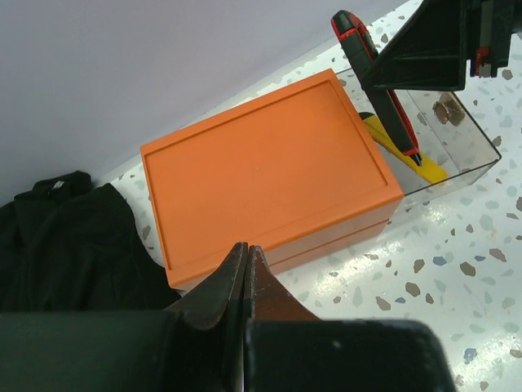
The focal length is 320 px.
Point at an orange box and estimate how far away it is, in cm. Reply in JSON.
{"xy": [261, 163], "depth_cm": 32.2}
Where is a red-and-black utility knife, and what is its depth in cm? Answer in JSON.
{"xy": [387, 110], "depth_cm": 27.4}
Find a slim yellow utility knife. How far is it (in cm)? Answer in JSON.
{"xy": [430, 170], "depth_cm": 34.8}
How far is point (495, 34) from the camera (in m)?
0.197
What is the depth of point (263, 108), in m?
0.343
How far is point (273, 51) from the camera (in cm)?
52.8
